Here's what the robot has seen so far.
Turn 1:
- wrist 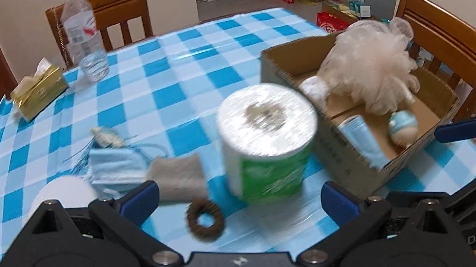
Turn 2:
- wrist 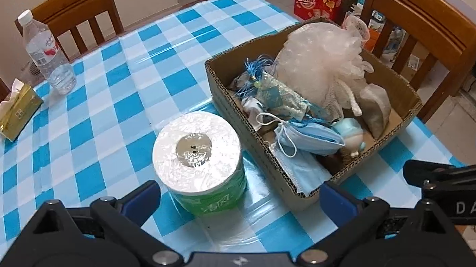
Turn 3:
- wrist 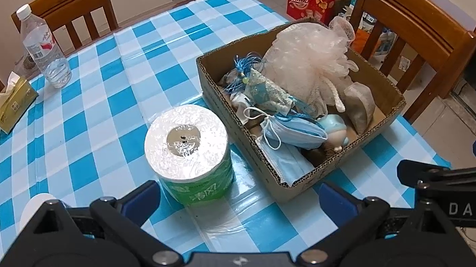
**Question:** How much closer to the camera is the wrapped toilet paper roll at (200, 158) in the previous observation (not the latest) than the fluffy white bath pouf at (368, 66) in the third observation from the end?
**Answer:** 5.9 cm

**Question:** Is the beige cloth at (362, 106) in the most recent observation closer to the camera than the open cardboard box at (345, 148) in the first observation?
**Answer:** No

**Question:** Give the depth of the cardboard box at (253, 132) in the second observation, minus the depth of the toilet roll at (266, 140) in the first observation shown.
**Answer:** 7.8 cm

